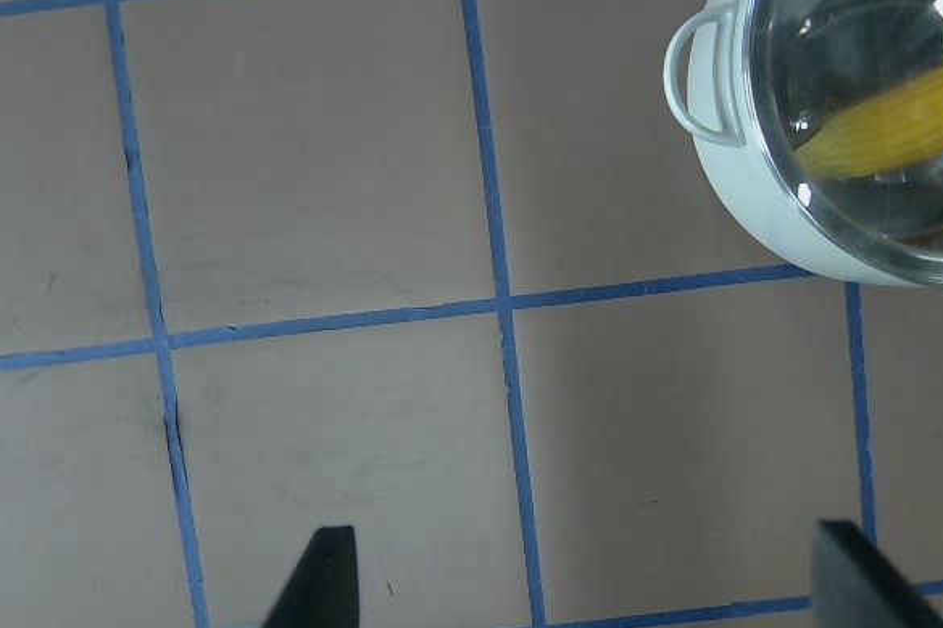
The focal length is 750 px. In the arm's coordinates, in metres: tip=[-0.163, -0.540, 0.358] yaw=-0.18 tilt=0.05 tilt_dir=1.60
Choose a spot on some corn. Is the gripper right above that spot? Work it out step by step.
Corn: at (911, 124)
Going straight down, the gripper lands at: (543, 325)
Offset right in the picture ≈ 0.205 m
Offset up in the picture ≈ 0.124 m
Picture right, in the arm's axes = (cos(yaw), sin(yaw)) = (cos(-0.18), sin(-0.18)) = (0.984, -0.179)
Picture up, in the arm's axes = (-sin(yaw), cos(yaw)) = (0.179, 0.984)
Move = offset right × picture right + offset up × picture up = 0.205 × (0.984, -0.179) + 0.124 × (0.179, 0.984) = (0.224, 0.085) m
New position = tip + move = (-0.163, -0.540) + (0.224, 0.085) = (0.061, -0.455) m
Distance to move = √(0.224² + 0.085²) = 0.240 m
Lined up (within 0.02 m)? 0.240 ≥ 0.02, so no
